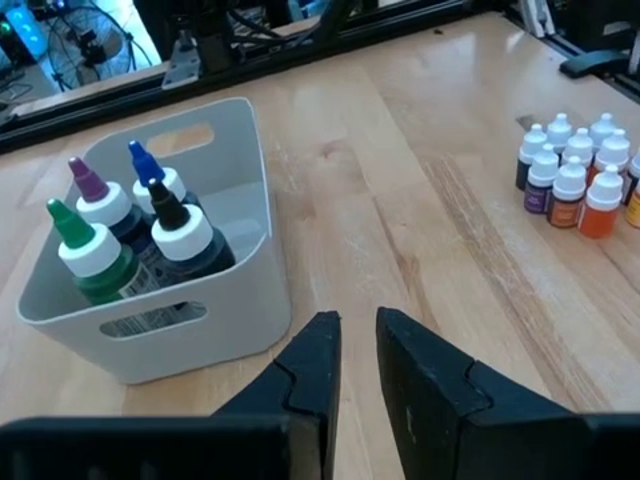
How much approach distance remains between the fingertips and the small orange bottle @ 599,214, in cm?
Around 15.0 cm
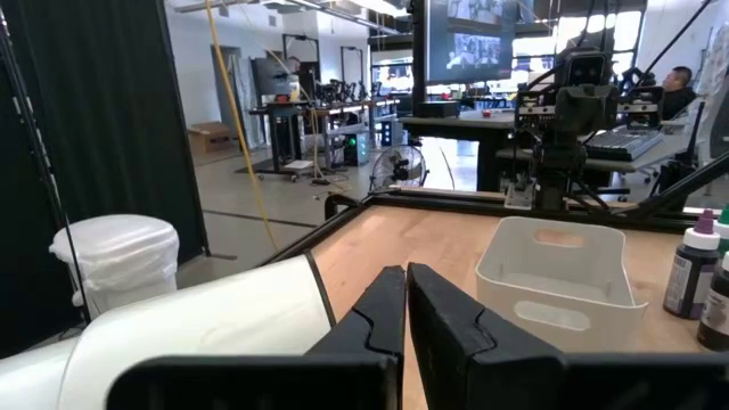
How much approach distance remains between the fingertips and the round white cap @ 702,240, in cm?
Around 24.4 cm
